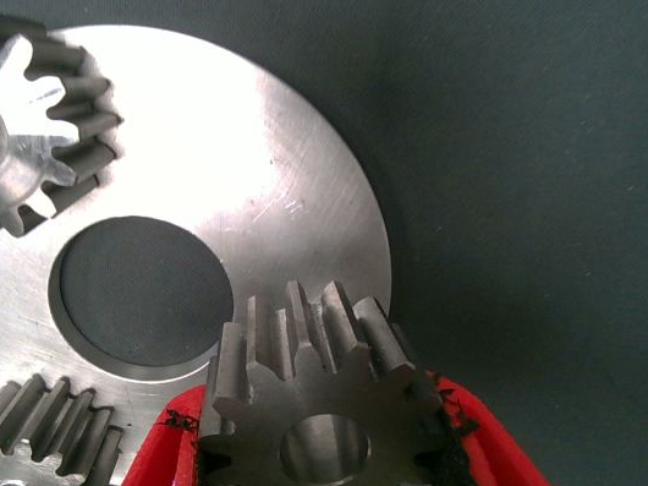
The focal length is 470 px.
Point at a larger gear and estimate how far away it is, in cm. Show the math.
Position in the image: (312, 396)
Endpoints: (203, 410), (435, 410)
Size in the image = 435 − 203 = 232 px
True size ≈ 3.8 cm
Distance from the camera = focal length × true size / size in the image = 470 × 3.8 / 232 = 7.7 cm
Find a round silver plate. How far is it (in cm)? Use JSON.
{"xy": [228, 158], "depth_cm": 11.6}
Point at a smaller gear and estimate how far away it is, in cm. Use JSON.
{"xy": [23, 473], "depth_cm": 11.9}
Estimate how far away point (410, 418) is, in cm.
7.6
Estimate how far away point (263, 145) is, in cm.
11.5
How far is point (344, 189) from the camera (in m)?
0.120
